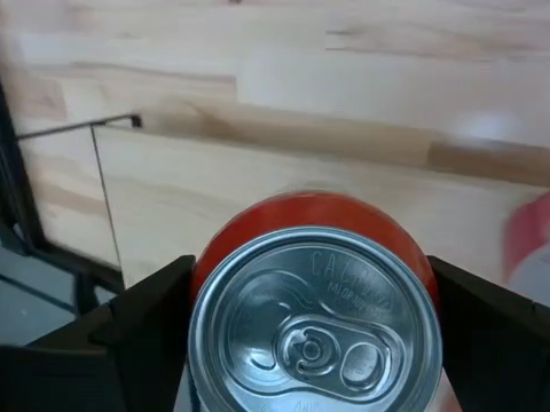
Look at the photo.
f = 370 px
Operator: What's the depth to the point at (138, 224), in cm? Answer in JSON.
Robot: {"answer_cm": 35.5}
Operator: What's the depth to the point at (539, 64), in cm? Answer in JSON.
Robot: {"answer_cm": 19.1}
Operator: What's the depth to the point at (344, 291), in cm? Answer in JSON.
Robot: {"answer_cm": 7.8}
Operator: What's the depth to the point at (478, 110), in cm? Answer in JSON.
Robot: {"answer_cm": 21.3}
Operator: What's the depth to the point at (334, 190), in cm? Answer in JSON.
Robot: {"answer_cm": 23.0}
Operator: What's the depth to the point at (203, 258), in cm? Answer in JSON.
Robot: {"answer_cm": 8.8}
